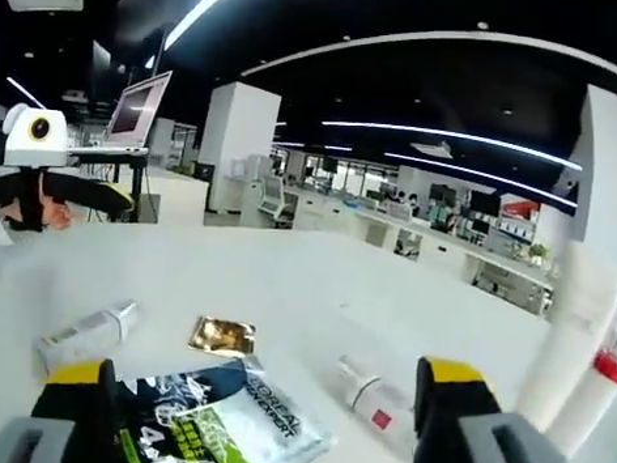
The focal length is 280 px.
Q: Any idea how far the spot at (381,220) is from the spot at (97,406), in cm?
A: 272.7 cm
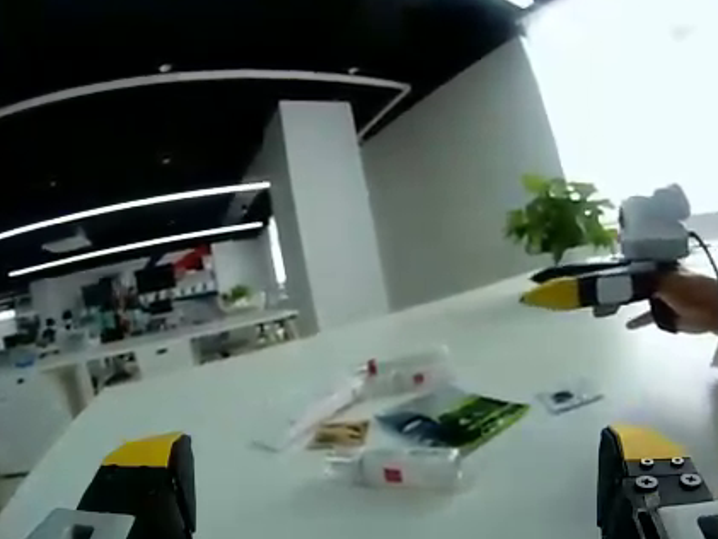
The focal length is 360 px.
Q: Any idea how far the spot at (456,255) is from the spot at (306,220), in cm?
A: 124.0 cm
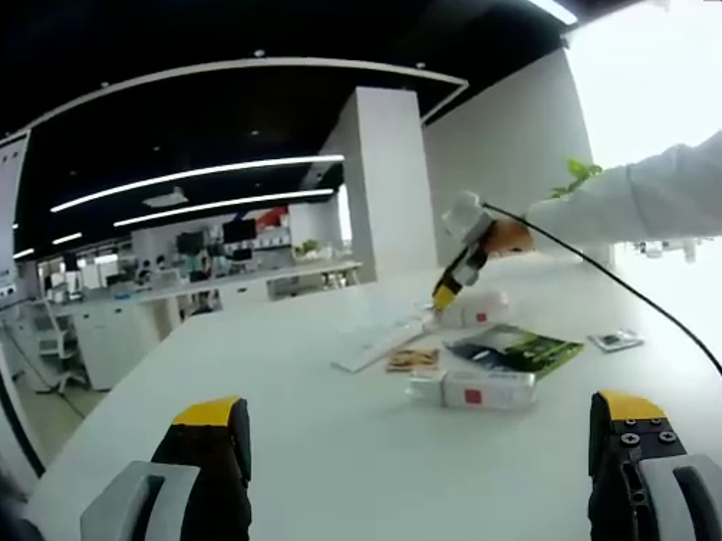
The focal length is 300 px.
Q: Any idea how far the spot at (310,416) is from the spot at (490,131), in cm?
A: 291.3 cm
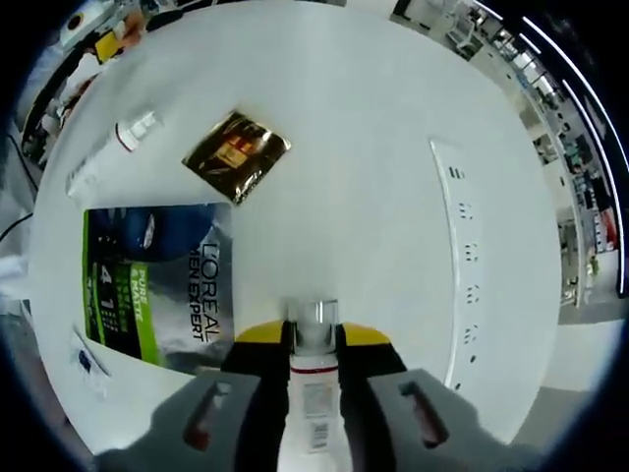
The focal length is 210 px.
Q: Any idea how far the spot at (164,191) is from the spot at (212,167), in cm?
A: 4.3 cm
